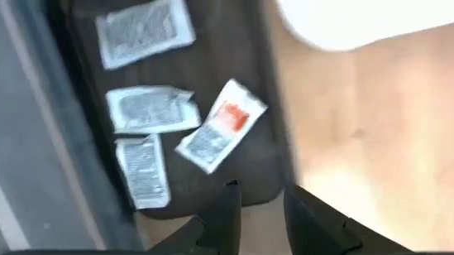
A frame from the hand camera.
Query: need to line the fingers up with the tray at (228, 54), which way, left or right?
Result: Left.
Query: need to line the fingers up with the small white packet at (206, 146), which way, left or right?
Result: Left.
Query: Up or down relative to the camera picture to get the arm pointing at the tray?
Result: Up.
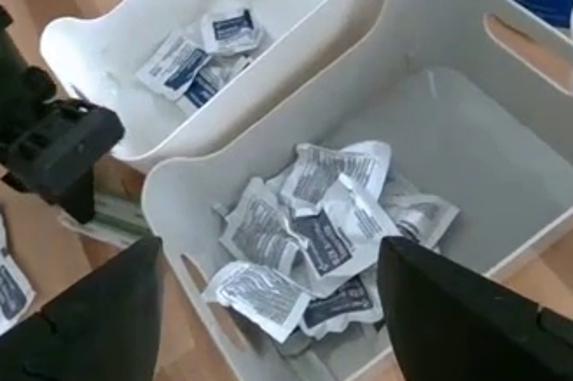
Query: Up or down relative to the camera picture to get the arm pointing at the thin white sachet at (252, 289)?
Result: Down.
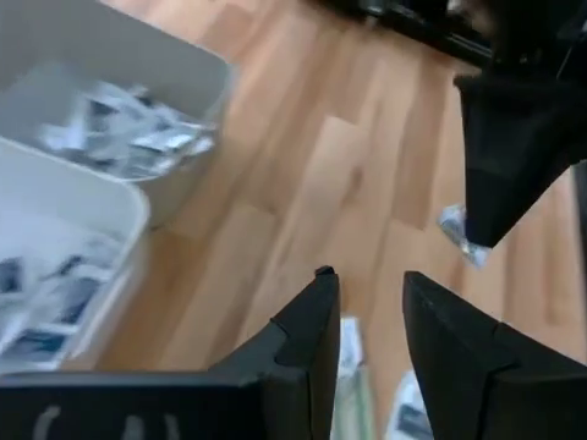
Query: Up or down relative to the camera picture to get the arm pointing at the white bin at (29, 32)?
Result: Up.
